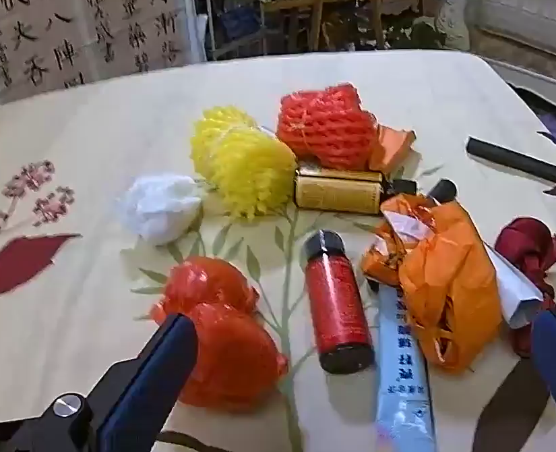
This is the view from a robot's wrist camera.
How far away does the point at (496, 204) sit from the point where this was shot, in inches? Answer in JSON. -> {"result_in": 9.1}
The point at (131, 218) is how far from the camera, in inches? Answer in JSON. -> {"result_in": 9.2}
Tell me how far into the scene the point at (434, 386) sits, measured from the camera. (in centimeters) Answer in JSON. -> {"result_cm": 16.1}
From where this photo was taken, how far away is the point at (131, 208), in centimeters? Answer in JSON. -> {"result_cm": 23.1}
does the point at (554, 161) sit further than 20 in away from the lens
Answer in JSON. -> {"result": false}
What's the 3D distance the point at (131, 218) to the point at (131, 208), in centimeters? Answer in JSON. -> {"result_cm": 0.7}
